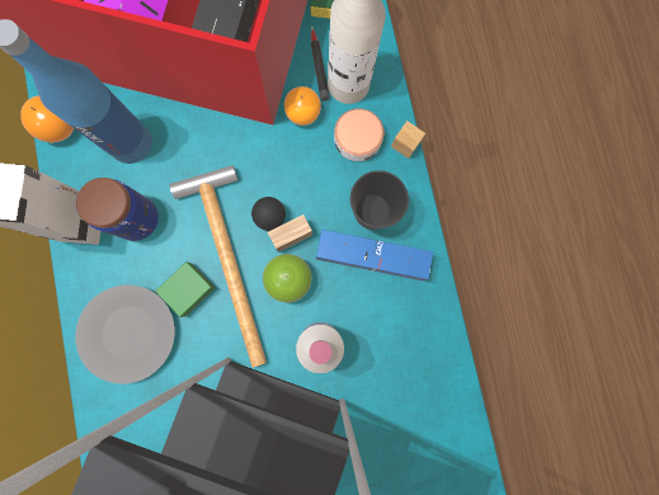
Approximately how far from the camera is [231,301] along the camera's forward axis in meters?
0.720

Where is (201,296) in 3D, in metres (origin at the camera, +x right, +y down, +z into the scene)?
(-0.207, 0.080, 0.688)

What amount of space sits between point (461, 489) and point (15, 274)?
3.577 feet

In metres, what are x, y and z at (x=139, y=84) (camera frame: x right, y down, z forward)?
(-0.325, -0.278, 0.737)

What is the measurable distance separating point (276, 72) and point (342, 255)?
0.312m

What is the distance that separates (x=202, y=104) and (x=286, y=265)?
1.091 ft

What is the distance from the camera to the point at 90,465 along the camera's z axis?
28.1 centimetres

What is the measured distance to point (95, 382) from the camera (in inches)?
27.40

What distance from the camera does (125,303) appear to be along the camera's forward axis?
70.9 cm

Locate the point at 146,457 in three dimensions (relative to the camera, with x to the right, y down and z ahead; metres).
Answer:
(-0.123, 0.141, 0.283)

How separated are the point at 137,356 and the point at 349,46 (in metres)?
0.584

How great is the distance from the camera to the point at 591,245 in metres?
1.379

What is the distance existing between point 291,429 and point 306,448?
0.028m

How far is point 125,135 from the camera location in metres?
0.666

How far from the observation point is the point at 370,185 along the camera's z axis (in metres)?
0.712

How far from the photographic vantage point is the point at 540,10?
1.491 metres

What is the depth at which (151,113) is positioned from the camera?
0.763 m

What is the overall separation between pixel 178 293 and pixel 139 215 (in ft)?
0.449
